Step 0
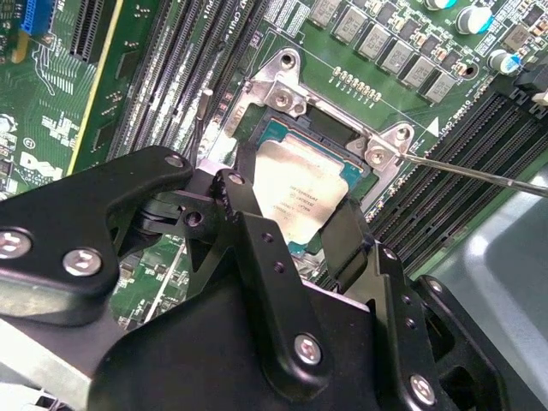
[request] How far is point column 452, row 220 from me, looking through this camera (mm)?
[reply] Looks like 161 millimeters.
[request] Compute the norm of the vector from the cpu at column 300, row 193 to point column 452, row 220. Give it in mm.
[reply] About 77 millimeters.
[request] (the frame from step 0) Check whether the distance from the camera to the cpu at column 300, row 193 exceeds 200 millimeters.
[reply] no
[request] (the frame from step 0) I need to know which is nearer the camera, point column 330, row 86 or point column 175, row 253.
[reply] Point column 330, row 86 is the nearer one.
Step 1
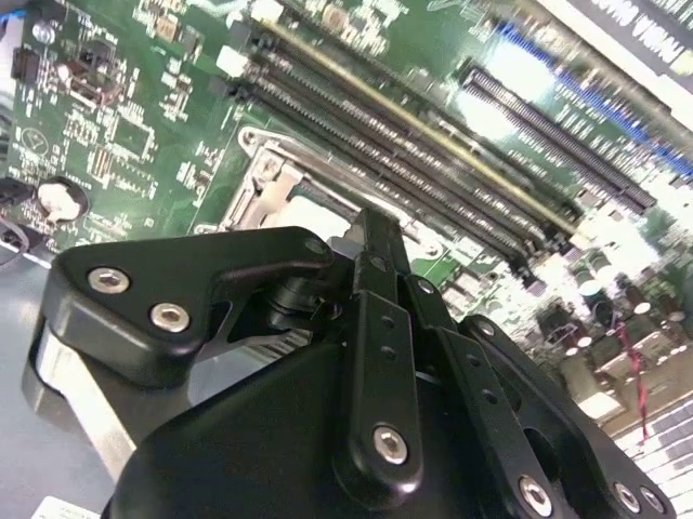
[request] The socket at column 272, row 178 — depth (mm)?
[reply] It's about 184 millimeters away.
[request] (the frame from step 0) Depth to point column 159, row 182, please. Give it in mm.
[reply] The camera is 95 millimeters from point column 159, row 182.
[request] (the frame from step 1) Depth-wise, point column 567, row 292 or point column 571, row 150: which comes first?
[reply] That's point column 571, row 150.
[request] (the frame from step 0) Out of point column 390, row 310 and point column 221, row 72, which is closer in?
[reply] The nearer one is point column 390, row 310.
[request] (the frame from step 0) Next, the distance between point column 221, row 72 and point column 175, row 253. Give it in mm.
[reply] Approximately 98 millimeters.
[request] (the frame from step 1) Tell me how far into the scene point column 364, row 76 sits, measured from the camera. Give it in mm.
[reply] The depth is 160 millimeters.
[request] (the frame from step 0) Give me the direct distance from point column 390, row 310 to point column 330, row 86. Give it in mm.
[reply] roughly 88 millimeters
